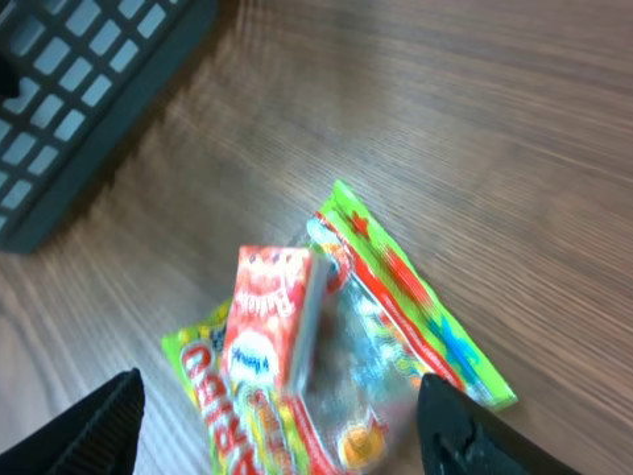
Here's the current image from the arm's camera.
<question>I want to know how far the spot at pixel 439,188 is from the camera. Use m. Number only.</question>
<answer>0.267</answer>
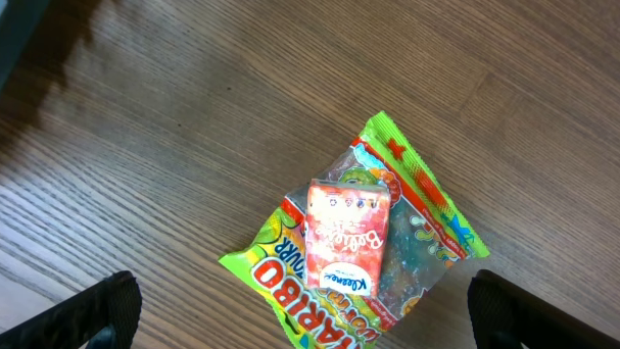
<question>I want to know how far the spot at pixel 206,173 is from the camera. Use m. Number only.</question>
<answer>0.253</answer>
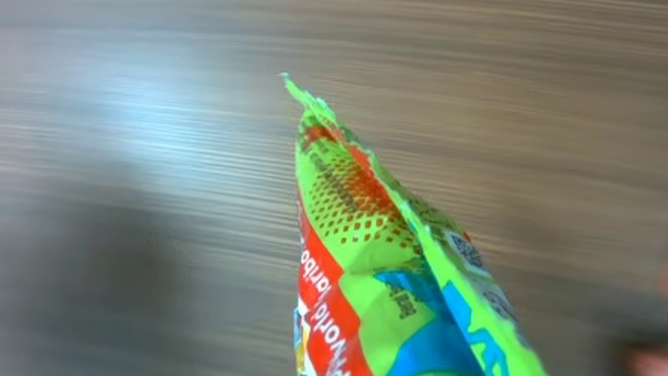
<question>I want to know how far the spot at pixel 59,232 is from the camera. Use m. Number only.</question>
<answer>0.296</answer>
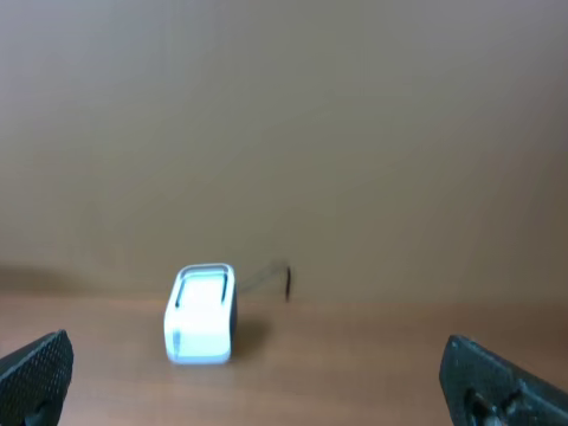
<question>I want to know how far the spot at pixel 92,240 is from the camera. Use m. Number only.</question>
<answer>0.718</answer>
